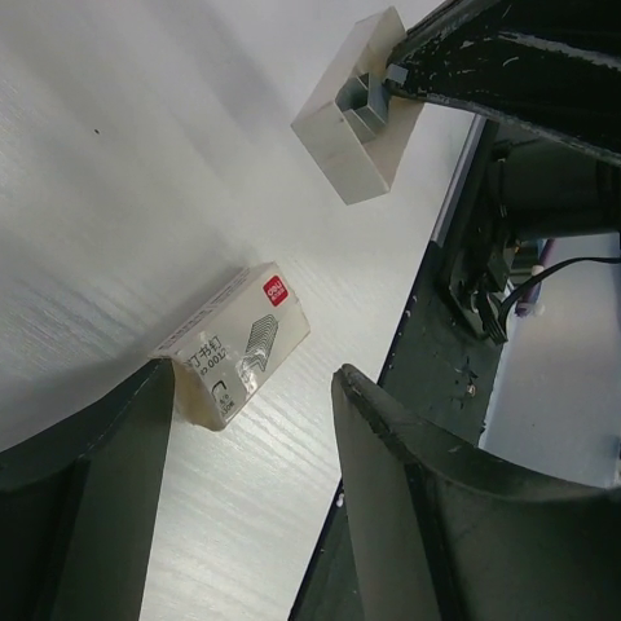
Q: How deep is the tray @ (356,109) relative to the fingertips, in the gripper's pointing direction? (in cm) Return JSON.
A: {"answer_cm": 5.8}
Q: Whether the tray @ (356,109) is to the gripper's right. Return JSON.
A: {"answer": true}
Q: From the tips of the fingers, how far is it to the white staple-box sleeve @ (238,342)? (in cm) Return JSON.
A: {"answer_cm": 1.4}
